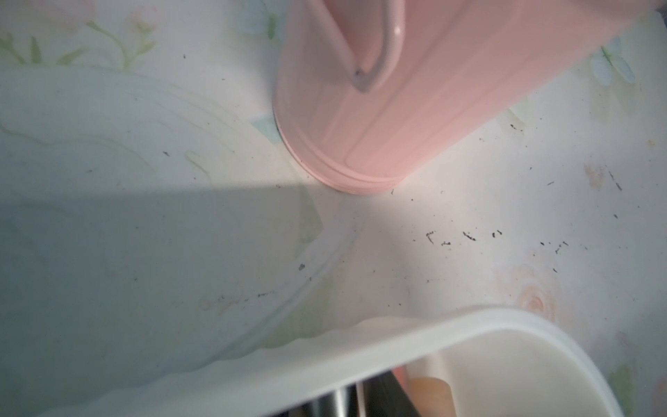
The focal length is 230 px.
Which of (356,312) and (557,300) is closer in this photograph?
(356,312)

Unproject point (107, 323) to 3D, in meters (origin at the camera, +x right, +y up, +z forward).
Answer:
(-0.082, -0.035, 0.087)

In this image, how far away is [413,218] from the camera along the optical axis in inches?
5.44

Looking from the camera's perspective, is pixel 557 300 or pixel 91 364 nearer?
pixel 91 364

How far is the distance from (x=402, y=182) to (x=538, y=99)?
17.0cm

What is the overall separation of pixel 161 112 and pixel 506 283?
0.710 ft

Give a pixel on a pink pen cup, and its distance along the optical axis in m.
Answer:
(397, 107), 0.069 m

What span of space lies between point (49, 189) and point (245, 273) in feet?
0.261

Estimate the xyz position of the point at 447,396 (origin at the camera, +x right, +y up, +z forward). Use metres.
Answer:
(0.058, -0.076, 0.110)

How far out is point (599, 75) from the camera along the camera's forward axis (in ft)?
0.789

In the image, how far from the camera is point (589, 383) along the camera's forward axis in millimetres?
69

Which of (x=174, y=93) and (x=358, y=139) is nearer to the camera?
(x=358, y=139)

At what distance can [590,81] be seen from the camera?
0.233m

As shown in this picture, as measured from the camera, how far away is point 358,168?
102 mm

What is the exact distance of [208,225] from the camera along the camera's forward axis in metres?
0.104

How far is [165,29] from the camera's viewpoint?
0.114m

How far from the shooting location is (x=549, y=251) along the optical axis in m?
0.171

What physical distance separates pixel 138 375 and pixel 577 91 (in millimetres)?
379
